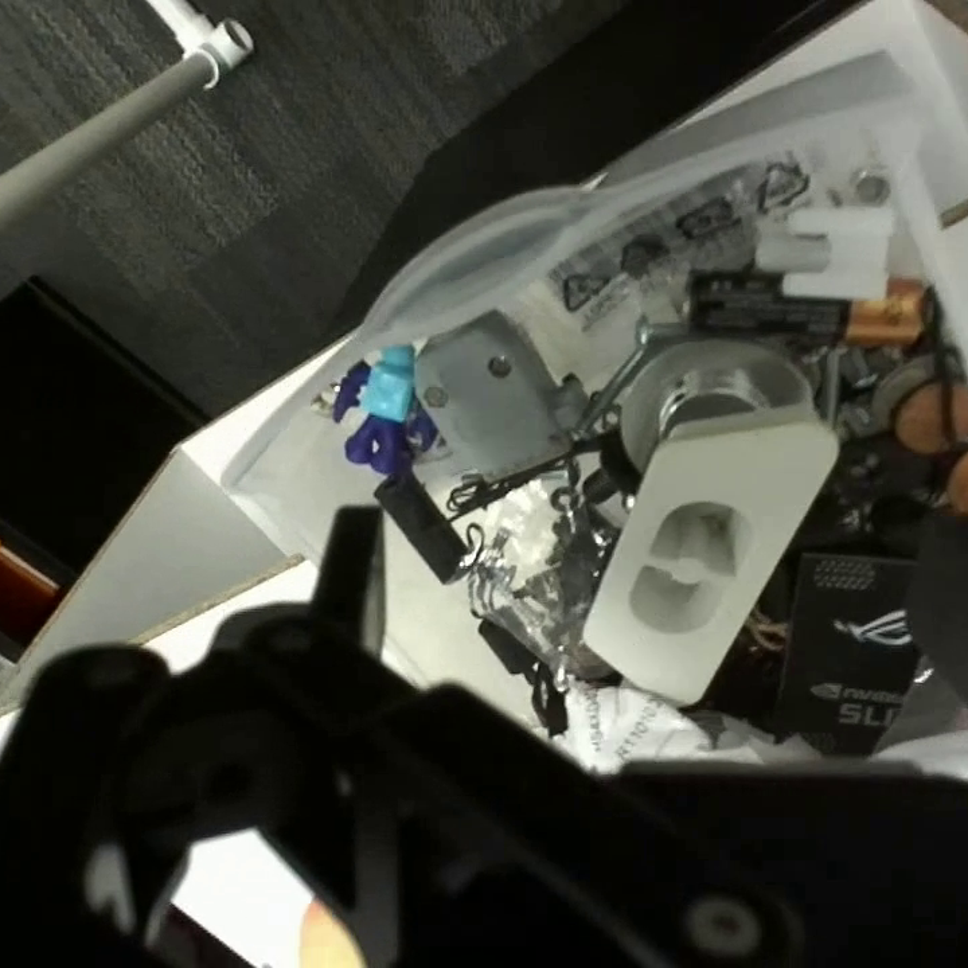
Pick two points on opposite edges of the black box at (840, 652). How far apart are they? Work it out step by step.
Real span ≈ 3.1 cm
Edges: (788, 643), (915, 665)
Apparent span = sqrt((915 - 788)^2 + (665 - 643)^2) = 129 px
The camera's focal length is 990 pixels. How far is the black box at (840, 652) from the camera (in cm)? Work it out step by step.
Depth = focal length * real span / apparent span = 990 * 3.1 / 129 = 23.8 cm
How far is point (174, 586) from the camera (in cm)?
72.1
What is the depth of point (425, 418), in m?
0.25
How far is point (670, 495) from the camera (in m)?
0.21
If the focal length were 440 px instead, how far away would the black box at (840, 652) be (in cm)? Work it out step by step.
Depth = focal length * real span / apparent span = 440 * 3.1 / 129 = 10.6 cm
